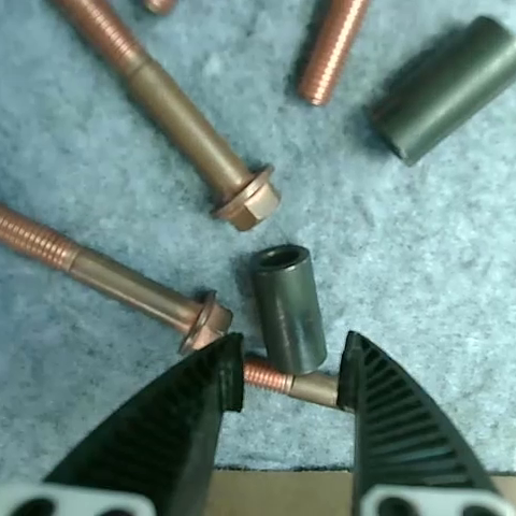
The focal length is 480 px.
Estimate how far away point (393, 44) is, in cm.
12.1
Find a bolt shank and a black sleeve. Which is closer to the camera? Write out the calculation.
Bolt shank: at (291, 380), depth ≈ 15.1 cm
Black sleeve: at (287, 306), depth ≈ 13.1 cm
Compare the depths: 13.1 < 15.1
Closer to the camera: black sleeve
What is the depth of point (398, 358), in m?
0.159
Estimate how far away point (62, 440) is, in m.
0.162
